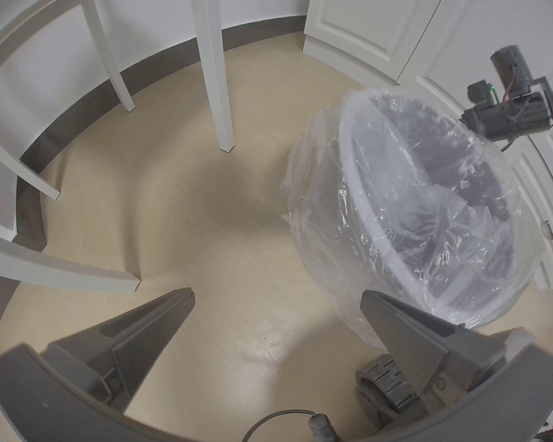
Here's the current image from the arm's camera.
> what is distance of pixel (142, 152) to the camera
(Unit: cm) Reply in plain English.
I'd estimate 36.3 cm.
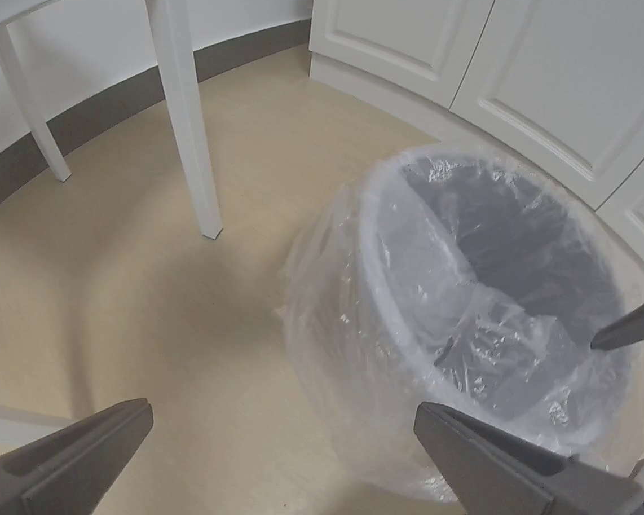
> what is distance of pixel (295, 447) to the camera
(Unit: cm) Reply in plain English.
I'd estimate 29.3 cm.
